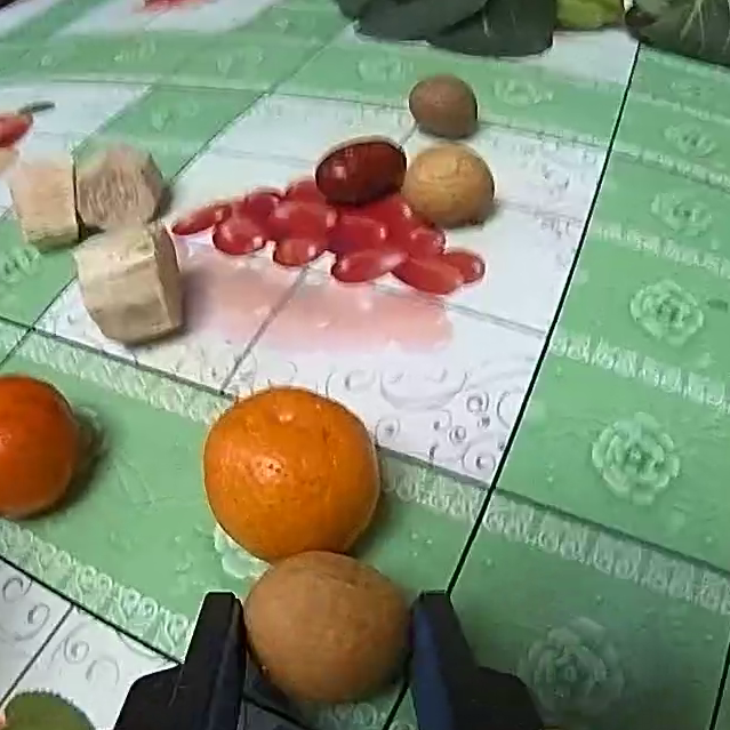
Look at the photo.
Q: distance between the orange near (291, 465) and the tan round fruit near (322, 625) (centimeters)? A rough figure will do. 3
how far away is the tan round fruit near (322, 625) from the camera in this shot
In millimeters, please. 105
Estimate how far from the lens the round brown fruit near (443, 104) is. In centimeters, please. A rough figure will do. 21
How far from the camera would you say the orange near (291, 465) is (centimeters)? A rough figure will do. 12
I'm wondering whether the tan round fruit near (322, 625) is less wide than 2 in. yep
